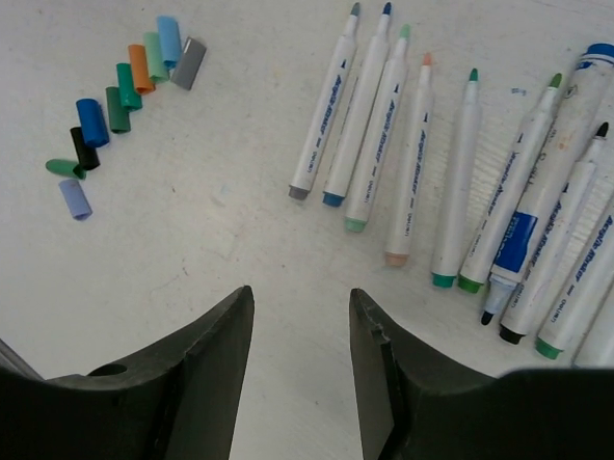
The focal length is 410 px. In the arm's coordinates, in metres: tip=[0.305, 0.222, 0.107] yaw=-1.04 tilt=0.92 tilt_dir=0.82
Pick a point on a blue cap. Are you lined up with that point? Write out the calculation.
Blue cap: pixel (334, 200)
Where the gripper would land if lowered vertically: (363, 279)
Gap right in the picture ~ -0.015 m
Gap up in the picture ~ 0.046 m
Picture right, in the arm's axes = (cos(yaw), sin(yaw)) = (cos(-1.04), sin(-1.04)) = (0.506, -0.862)
Picture up, in the arm's axes = (-sin(yaw), cos(yaw)) = (0.862, 0.506)
Move = gap right * picture right + gap up * picture up = -0.015 * (0.506, -0.862) + 0.046 * (0.862, 0.506) = (0.032, 0.036) m
Target = tip + move = (0.305, 0.222) + (0.032, 0.036) = (0.337, 0.258) m
Length of the move = sqrt(0.032**2 + 0.036**2) = 0.048 m
Lined up (within 0.02 m)? 0.048 >= 0.02, so no
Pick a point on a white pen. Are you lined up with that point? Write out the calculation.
White pen: pixel (345, 49)
Where the gripper would land if lowered vertically: (363, 279)
Gap right in the picture ~ -0.007 m
Gap up in the picture ~ 0.128 m
Picture right, in the arm's axes = (cos(yaw), sin(yaw)) = (cos(-1.04), sin(-1.04)) = (0.506, -0.862)
Picture up, in the arm's axes = (-sin(yaw), cos(yaw)) = (0.862, 0.506)
Move = gap right * picture right + gap up * picture up = -0.007 * (0.506, -0.862) + 0.128 * (0.862, 0.506) = (0.107, 0.071) m
Target = tip + move = (0.305, 0.222) + (0.107, 0.071) = (0.412, 0.293) m
Length of the move = sqrt(0.107**2 + 0.071**2) = 0.128 m
Lined up (within 0.02 m)? 0.128 >= 0.02, so no
